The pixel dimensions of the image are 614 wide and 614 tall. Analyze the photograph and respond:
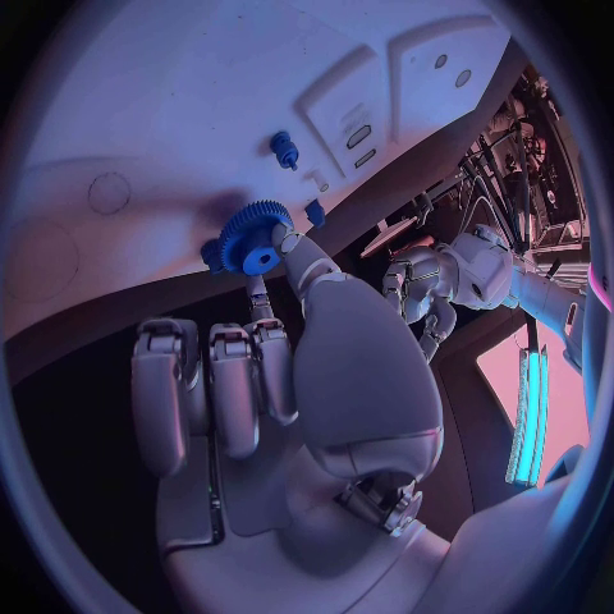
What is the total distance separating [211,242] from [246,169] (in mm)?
70

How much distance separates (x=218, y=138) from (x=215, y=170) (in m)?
0.020

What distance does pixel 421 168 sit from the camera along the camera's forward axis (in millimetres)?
260

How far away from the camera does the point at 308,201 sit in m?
0.190

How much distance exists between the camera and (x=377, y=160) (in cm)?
16.2

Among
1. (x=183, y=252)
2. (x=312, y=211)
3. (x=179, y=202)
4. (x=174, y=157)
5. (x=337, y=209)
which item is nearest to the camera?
(x=174, y=157)

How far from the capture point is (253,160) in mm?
97

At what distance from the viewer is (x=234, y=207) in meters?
0.128

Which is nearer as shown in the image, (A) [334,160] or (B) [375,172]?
(A) [334,160]

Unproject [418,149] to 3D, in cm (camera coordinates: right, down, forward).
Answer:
(17.8, -19.3, 18.5)

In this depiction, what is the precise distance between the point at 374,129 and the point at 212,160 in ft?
0.416

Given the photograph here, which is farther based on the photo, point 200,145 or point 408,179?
point 408,179

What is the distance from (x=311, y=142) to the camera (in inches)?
4.24

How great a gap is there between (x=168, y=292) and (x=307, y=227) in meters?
0.215

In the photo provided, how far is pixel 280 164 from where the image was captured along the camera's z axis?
0.311 feet

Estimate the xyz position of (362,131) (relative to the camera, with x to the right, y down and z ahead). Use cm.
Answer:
(4.8, -11.3, 10.6)

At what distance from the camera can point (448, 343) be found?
6.571 feet

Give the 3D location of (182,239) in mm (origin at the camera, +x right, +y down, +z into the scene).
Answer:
(-98, -44, 117)

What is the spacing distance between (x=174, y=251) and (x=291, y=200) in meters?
0.120

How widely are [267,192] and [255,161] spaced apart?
3.8 cm

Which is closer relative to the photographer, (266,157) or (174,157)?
(174,157)

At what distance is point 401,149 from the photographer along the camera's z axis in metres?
0.162

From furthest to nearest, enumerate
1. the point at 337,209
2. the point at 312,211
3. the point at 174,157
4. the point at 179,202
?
the point at 337,209 → the point at 312,211 → the point at 179,202 → the point at 174,157
